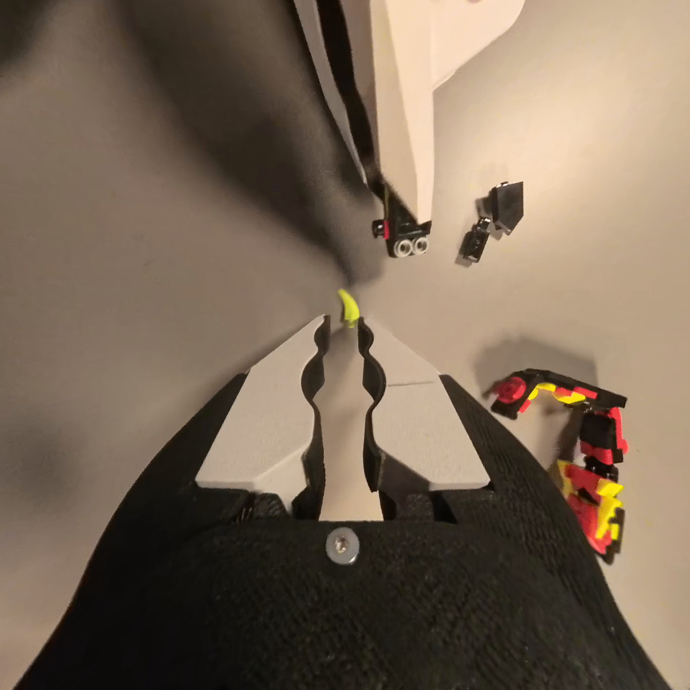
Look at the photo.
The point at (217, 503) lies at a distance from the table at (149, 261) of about 13.4 cm.
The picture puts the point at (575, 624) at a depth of 4.2 cm.
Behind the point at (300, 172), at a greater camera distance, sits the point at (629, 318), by 2.2 cm.
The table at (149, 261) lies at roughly 14.5 cm from the camera.
